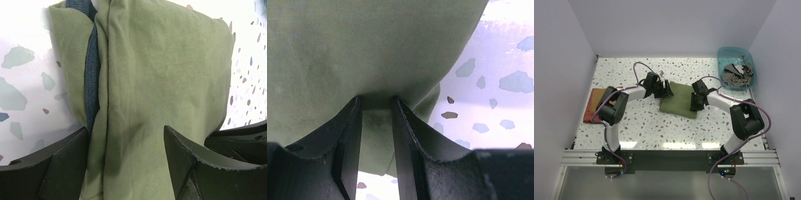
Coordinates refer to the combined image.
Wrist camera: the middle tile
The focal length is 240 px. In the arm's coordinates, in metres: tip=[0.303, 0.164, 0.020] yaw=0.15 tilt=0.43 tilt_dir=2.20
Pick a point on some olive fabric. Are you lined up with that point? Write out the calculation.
Olive fabric: at (330, 7)
Spot straight below the gripper: (376, 102)
Gap right in the image: about -0.025 m
Gap up in the image: about 0.056 m
Image right, in the arm's axes = (cos(yaw), sin(yaw)) = (cos(0.15), sin(0.15)) = (0.989, 0.149)
Image up, in the arm's axes = (-sin(yaw), cos(yaw)) = (-0.149, 0.989)
Move = gap right * image right + gap up * image up = -0.025 * (0.989, 0.149) + 0.056 * (-0.149, 0.989) = (-0.033, 0.052) m
Goal = tip + move = (0.303, 0.164) + (-0.033, 0.052) = (0.270, 0.216) m
Length of the move = sqrt((-0.033)^2 + 0.052^2) = 0.062 m
Lined up (within 0.02 m)? 0.062 >= 0.02, so no
